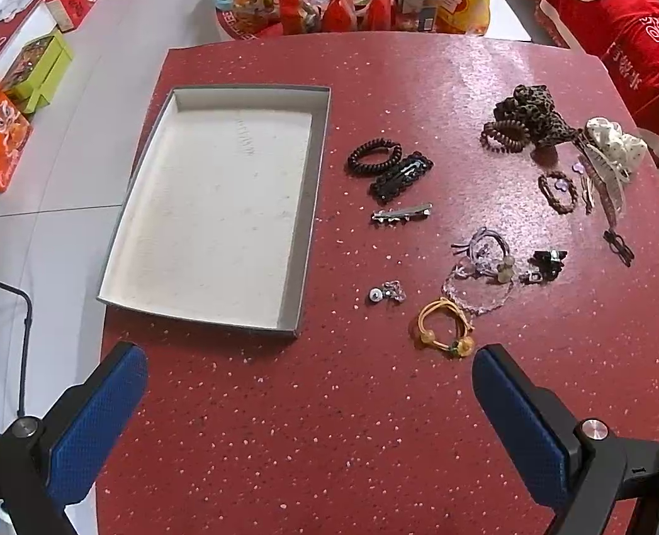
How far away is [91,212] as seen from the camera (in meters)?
1.057

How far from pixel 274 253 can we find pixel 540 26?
1705 mm

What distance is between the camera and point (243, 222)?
0.401 metres

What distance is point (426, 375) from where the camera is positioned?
1.138 feet

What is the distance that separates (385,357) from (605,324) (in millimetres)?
259

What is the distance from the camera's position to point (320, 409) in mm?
338

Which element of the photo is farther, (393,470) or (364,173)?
(364,173)

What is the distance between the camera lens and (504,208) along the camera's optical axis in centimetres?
40.6

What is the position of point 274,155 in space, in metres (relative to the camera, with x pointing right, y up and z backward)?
(-0.064, 0.129, -0.431)

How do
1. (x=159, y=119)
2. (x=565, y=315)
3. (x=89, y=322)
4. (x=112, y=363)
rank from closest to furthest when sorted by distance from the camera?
(x=112, y=363) → (x=565, y=315) → (x=159, y=119) → (x=89, y=322)

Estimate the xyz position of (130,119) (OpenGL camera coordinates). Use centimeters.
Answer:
(-71.6, 52.4, -119.1)

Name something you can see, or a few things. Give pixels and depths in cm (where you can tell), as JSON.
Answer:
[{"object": "silver clip", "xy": [401, 216], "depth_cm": 39.9}, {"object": "shallow grey tray", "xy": [309, 182], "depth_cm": 41.9}, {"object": "red table", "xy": [335, 433], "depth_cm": 33.1}, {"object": "yellow cord bracelet", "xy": [442, 323]}, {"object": "black coil tie", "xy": [373, 156]}]

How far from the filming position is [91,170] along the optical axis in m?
1.116

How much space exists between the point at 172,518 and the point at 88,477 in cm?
31.6

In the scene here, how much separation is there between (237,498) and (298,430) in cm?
9.0

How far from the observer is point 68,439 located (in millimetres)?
64

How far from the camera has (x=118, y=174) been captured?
1.105 meters

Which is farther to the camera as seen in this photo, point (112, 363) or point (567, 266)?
point (567, 266)
